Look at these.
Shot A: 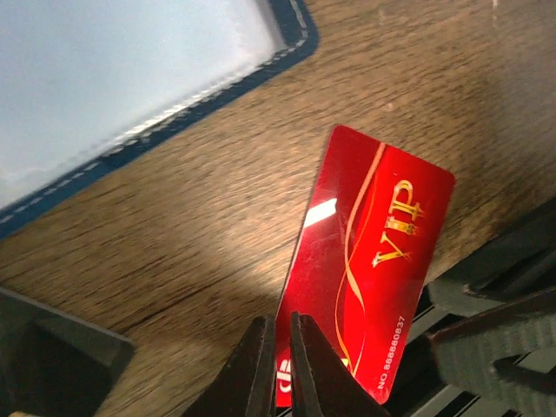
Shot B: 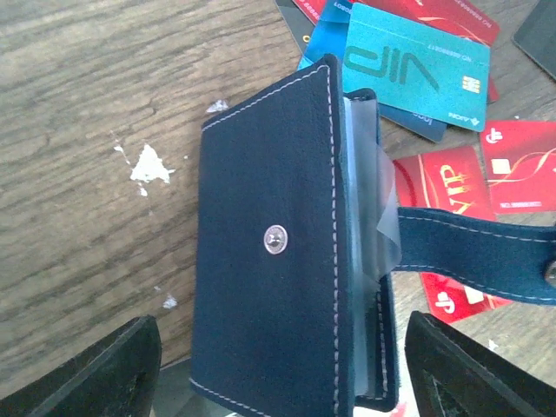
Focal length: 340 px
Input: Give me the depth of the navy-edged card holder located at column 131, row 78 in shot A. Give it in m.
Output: 0.060m
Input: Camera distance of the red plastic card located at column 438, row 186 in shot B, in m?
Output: 0.178m
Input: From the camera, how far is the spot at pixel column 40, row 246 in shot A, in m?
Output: 0.071m
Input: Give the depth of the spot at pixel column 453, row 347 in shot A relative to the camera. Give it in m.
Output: 0.098m
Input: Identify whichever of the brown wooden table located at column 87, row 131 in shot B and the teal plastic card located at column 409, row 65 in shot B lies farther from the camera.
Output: the teal plastic card
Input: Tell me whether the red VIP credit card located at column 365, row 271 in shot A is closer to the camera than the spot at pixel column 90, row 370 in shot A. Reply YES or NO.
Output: NO
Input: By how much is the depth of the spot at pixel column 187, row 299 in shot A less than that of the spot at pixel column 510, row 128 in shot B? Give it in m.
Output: 0.109m
